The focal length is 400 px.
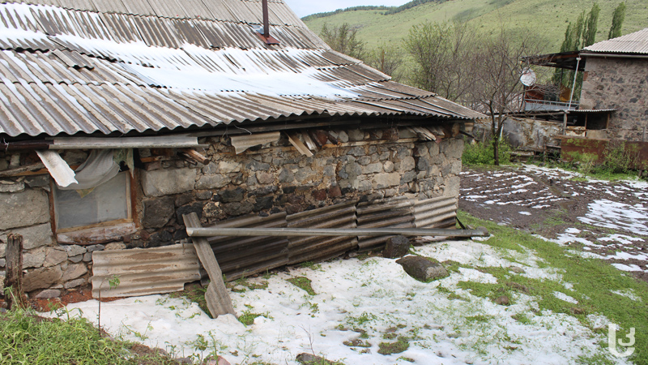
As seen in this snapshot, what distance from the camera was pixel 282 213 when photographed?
16.3ft

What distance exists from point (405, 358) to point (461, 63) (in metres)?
17.4

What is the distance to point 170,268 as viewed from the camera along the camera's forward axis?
165 inches

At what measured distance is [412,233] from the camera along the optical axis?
18.0 feet

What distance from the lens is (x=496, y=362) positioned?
337cm

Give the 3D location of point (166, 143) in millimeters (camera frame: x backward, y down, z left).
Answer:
(-3732, -371, 1487)

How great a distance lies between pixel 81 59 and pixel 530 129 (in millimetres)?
15126

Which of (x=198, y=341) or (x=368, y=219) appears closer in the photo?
(x=198, y=341)

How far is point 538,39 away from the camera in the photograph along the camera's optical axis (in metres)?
26.1

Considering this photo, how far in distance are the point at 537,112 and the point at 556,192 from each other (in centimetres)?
639

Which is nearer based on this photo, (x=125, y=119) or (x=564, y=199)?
(x=125, y=119)

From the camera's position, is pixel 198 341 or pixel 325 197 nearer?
pixel 198 341

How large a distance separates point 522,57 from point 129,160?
14.8 meters

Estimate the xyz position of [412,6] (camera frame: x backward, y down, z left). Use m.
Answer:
(-56.91, -25.35, -12.76)

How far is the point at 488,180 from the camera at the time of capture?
38.3 ft

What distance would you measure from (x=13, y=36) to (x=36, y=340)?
4.50m

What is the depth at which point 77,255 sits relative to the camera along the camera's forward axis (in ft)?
12.6

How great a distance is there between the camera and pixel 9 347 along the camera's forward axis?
8.20 ft

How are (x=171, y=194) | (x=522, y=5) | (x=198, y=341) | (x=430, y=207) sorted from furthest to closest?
(x=522, y=5) → (x=430, y=207) → (x=171, y=194) → (x=198, y=341)

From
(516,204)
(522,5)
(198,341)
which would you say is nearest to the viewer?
(198,341)

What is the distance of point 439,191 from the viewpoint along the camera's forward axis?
22.3ft

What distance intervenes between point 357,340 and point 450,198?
393 centimetres

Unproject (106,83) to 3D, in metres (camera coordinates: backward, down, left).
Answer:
(-4.49, -1.12, 2.47)
